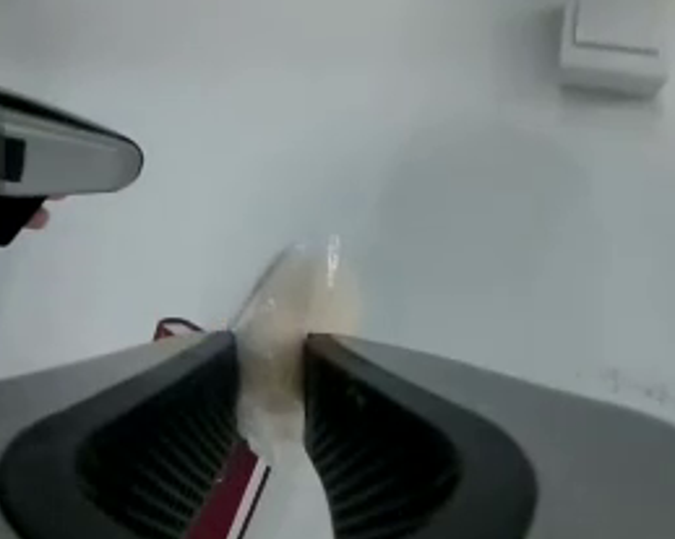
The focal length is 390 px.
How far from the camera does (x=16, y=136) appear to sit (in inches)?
4.70

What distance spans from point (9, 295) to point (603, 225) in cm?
97.5

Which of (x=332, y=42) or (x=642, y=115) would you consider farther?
(x=332, y=42)

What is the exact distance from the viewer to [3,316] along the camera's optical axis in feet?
2.262

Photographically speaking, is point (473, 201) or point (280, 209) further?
point (280, 209)

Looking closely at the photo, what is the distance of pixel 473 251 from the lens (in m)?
0.326

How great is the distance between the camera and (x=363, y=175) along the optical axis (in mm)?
368

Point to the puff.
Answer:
(293,313)

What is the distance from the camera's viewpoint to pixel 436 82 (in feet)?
1.102

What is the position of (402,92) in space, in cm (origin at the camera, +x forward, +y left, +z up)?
(35.1, -6.7, 16.5)

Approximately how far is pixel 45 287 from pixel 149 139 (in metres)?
0.356

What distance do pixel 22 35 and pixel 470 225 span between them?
4.789 feet

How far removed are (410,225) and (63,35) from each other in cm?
97.3

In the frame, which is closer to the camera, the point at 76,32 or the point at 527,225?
the point at 527,225

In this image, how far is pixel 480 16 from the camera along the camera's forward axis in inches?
12.38

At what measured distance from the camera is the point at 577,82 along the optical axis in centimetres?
27.5

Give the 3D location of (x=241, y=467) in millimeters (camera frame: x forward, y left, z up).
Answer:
(332, 76, -171)

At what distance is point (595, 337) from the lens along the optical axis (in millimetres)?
287
